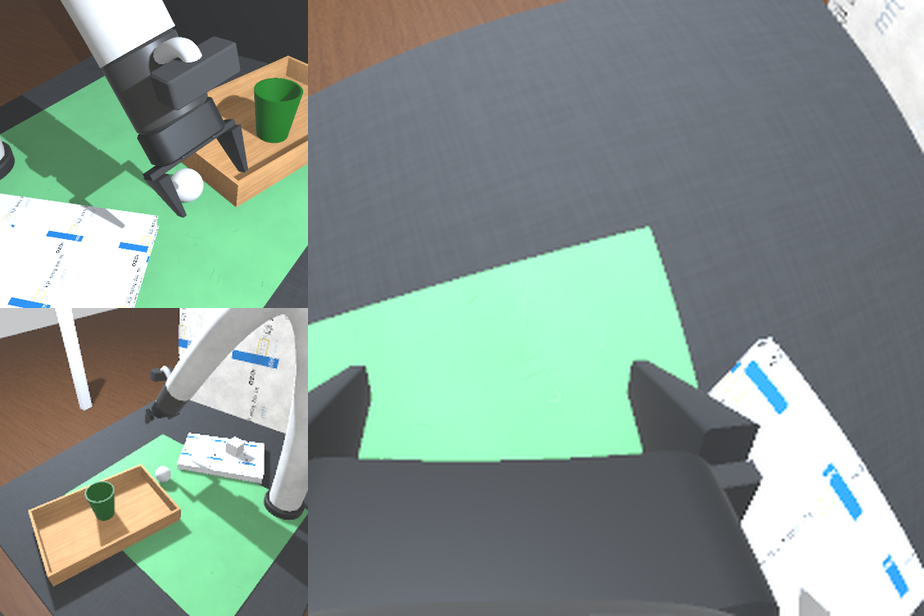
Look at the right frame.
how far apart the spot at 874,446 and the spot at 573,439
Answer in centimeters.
It's about 19.6 centimeters.
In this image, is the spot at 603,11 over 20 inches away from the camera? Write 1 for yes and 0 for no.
0
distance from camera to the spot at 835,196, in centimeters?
Roughly 27.0 centimeters from the viewpoint.
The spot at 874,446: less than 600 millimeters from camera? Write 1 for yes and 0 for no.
1
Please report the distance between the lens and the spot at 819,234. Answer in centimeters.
Approximately 26.4 centimeters.
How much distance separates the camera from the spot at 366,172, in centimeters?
The camera is 23.8 centimeters from the spot at 366,172.
